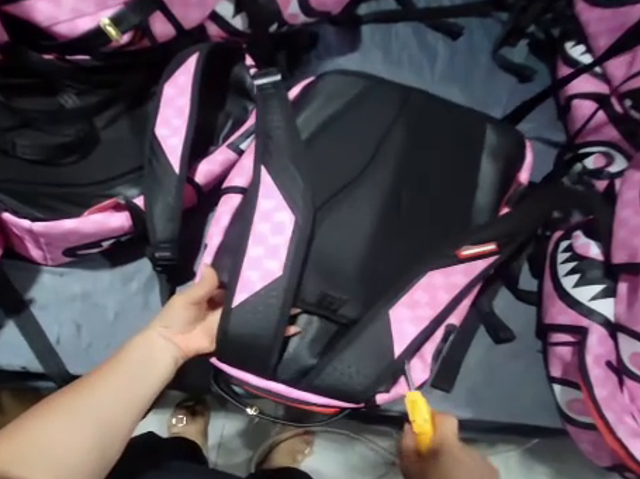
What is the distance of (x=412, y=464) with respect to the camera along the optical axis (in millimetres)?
389

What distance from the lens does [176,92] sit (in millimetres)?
562

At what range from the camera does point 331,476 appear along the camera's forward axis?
110.3cm

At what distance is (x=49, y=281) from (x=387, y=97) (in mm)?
512

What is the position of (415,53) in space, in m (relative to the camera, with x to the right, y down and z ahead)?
(0.144, -0.400, 0.857)

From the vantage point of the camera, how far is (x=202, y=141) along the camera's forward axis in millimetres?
600

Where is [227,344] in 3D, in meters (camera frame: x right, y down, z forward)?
(-0.091, 0.134, 0.408)

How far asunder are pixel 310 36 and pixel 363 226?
50.3 cm

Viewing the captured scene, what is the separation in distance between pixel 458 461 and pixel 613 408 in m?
0.23

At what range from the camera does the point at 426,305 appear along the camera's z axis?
0.48 m

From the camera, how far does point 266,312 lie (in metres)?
0.41

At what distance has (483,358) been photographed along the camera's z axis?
615 mm

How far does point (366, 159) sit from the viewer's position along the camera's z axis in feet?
1.68

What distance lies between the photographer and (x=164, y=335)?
0.40 metres

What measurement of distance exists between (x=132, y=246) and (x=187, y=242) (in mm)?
74

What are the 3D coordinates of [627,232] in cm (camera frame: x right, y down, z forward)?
(32.9, -0.4, 55.7)
